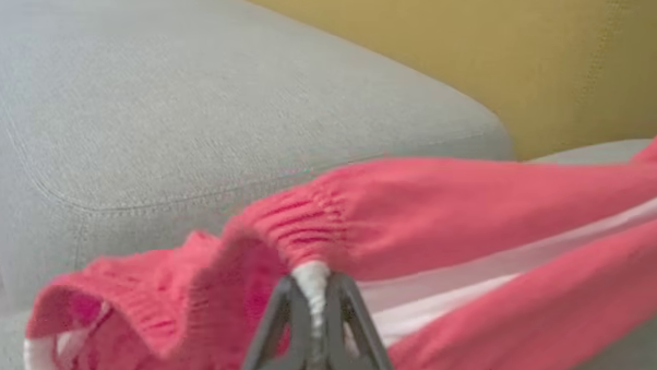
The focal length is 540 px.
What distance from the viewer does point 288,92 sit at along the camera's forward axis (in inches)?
23.13

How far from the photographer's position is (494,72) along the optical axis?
744 millimetres

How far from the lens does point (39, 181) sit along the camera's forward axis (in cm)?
44.2

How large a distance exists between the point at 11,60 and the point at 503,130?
613 millimetres

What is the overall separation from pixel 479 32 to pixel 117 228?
0.561m

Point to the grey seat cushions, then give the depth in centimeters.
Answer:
(182,82), 57.7 centimeters

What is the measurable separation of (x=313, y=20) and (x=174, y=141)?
657 mm

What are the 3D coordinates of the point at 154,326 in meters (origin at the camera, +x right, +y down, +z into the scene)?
(-0.054, 0.044, 0.161)

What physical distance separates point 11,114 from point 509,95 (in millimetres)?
593

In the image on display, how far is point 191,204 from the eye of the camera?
1.432 feet

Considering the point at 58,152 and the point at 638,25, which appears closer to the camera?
the point at 58,152

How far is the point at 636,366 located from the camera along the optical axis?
22.9 cm

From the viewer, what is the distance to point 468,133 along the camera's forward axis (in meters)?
0.630

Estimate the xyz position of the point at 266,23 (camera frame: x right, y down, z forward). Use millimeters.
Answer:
(-98, -256, 889)

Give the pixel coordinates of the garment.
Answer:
(488, 224)

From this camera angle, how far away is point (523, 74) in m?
0.711

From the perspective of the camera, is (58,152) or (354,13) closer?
(58,152)

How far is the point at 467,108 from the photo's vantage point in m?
0.675

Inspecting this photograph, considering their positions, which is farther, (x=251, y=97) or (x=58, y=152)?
(x=251, y=97)
